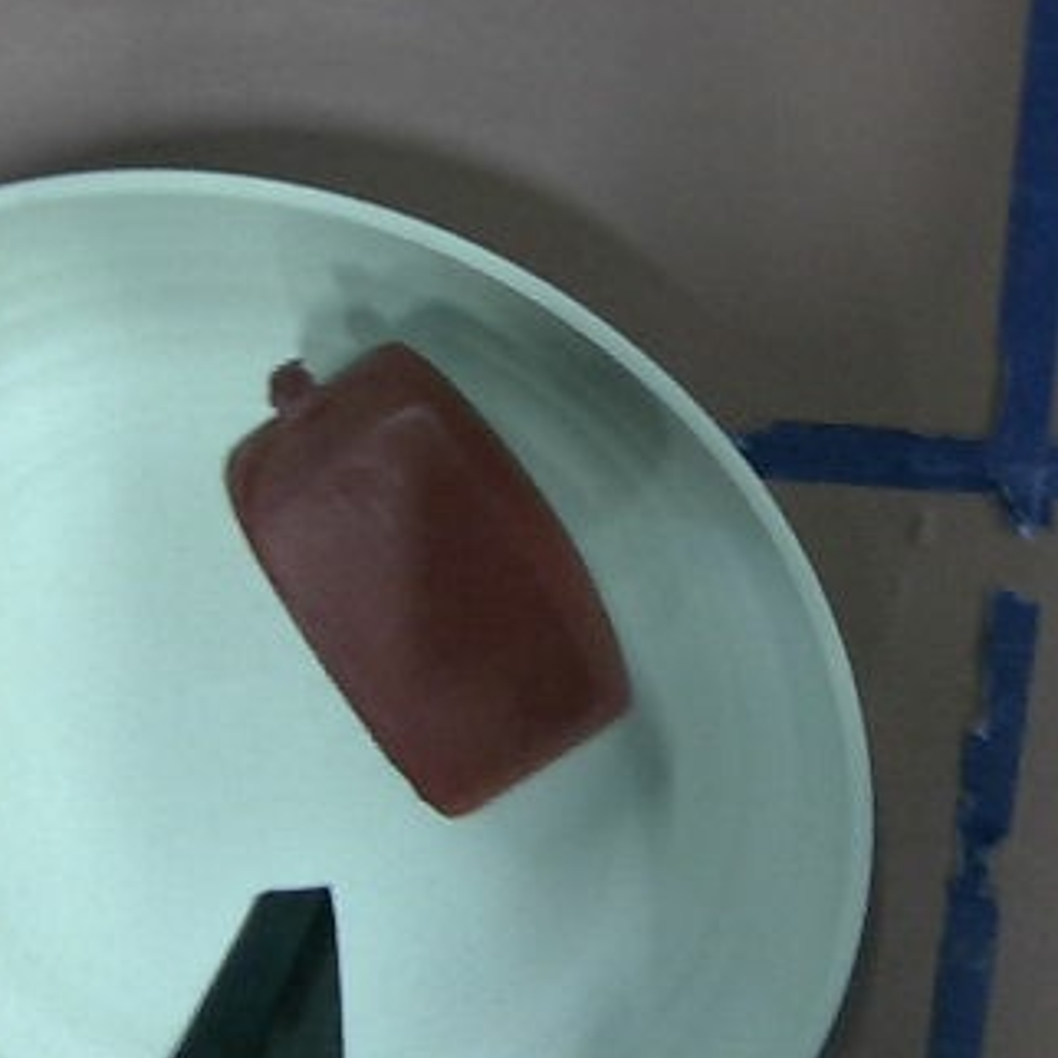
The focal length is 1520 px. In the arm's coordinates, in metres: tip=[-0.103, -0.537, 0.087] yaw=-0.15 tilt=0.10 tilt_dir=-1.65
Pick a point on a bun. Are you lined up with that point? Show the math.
Bun: pixel (428, 619)
Going straight down, the gripper lands at: (727, 645)
Offset right in the picture ≈ -0.042 m
Offset up in the picture ≈ 0.017 m
Picture right, in the arm's axes = (cos(yaw), sin(yaw)) = (cos(-0.15), sin(-0.15)) = (0.989, -0.149)
Picture up, in the arm's axes = (-sin(yaw), cos(yaw)) = (0.149, 0.989)
Move = offset right × picture right + offset up × picture up = -0.042 × (0.989, -0.149) + 0.017 × (0.149, 0.989) = (-0.039, 0.023) m
Target = tip + move = (-0.103, -0.537) + (-0.039, 0.023) = (-0.142, -0.514) m
Length of the move = √((-0.039)² + 0.023²) = 0.045 m
Lined up (within 0.02 m)? 0.045 ≥ 0.02, so no
